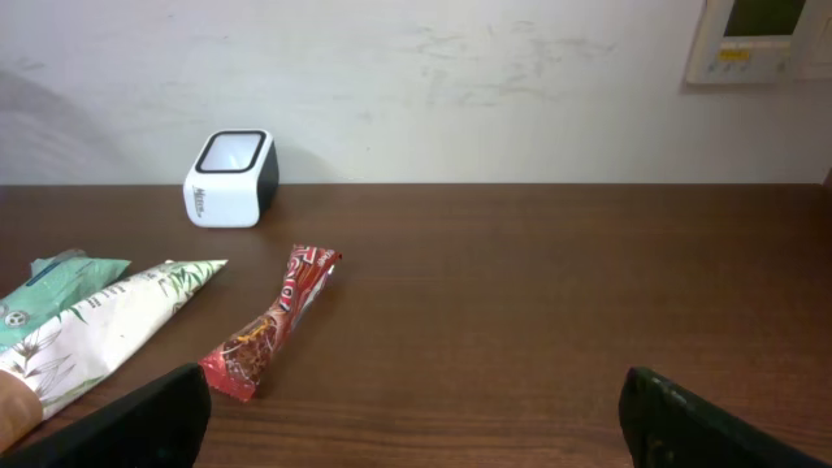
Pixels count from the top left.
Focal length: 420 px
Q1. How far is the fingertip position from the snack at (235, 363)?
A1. Distance is 0.253 m.

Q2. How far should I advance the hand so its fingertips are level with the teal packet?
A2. The teal packet: 0.254 m.

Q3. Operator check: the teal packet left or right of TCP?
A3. Left, no doubt.

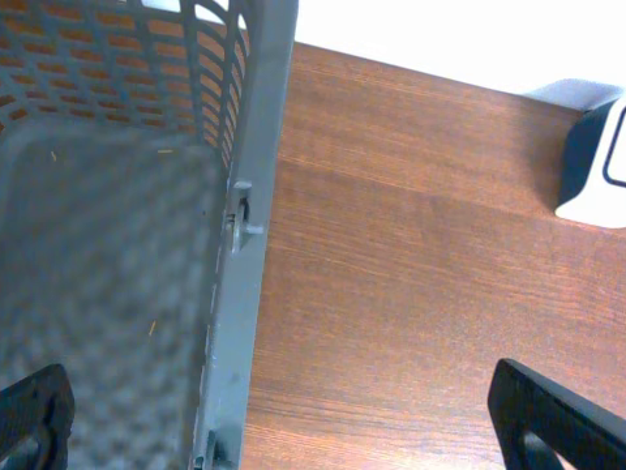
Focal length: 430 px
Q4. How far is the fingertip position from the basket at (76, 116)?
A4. Distance is 0.425 m.

